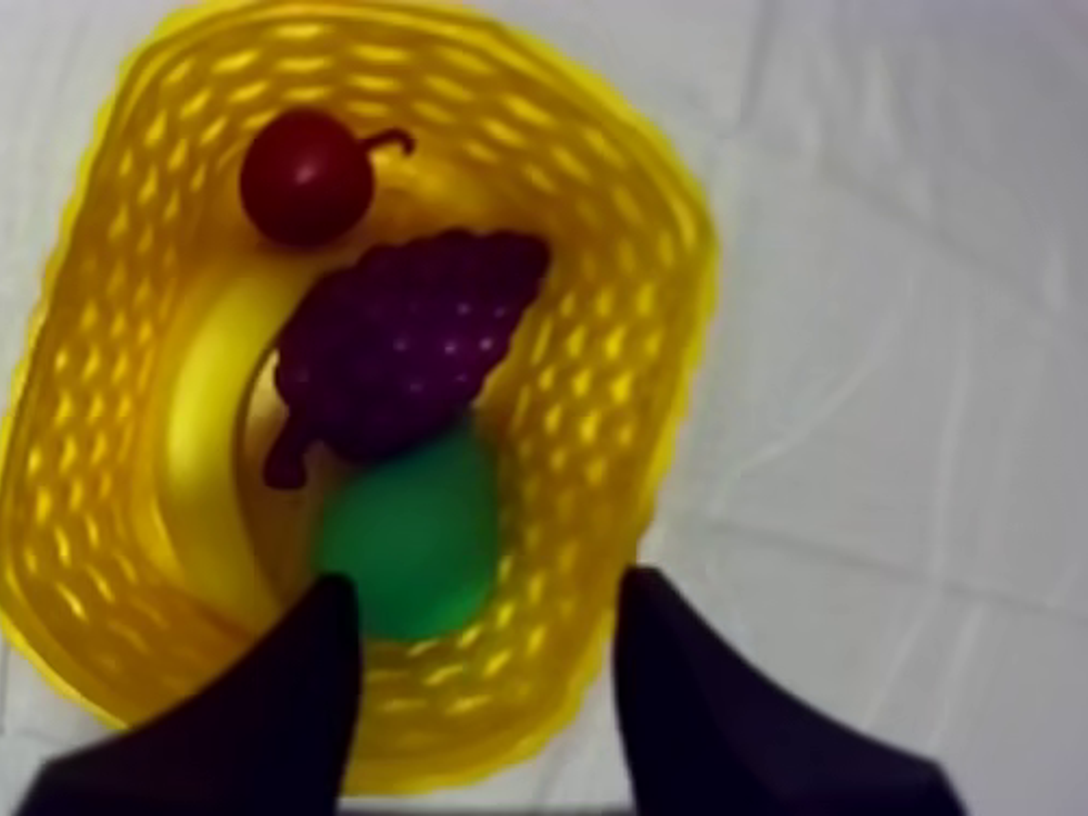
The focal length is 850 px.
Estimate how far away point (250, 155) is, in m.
0.256
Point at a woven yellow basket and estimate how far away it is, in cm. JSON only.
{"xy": [639, 326], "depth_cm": 26.8}
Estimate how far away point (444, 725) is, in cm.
25.2
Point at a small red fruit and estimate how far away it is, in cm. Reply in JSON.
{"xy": [302, 181], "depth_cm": 25.5}
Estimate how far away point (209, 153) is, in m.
0.243
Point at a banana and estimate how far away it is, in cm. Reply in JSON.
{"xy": [209, 413], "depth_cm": 27.5}
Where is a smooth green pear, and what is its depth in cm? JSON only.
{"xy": [409, 532], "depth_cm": 26.0}
